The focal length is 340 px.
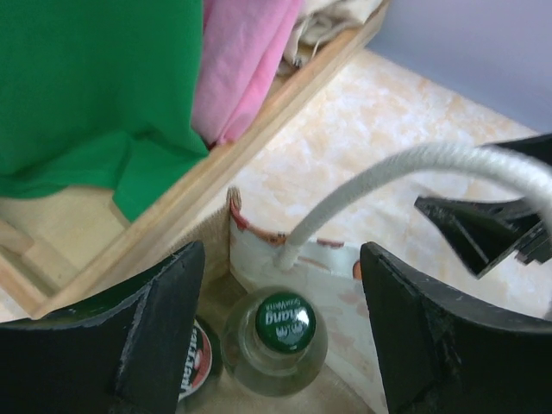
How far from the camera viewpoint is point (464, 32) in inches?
18.39

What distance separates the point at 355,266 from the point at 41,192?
0.316 m

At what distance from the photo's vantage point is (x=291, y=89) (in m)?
0.376

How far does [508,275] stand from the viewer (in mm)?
348

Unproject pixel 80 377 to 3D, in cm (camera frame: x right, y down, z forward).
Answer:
(-3.7, 3.1, 6.1)

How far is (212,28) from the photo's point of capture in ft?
0.855

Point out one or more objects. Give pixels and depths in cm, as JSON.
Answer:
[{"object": "red-and-white cap", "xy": [197, 366], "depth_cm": 18.0}, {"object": "beverage", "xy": [280, 341], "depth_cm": 14.0}, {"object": "white loop handle", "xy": [405, 168], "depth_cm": 11.2}]

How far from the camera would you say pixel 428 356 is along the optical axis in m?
0.080

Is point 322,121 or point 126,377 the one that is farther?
point 322,121

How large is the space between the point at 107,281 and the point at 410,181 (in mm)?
330

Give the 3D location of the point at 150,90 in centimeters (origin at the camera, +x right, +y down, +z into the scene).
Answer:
(-9.9, -9.0, 25.5)

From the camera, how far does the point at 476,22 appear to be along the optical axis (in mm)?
451

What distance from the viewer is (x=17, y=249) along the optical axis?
0.984 feet

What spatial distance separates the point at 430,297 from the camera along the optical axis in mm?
85

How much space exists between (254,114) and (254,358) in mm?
207

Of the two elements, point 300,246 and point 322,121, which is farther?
point 322,121

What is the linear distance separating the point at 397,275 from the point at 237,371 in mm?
125

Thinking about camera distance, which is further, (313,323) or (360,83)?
(360,83)
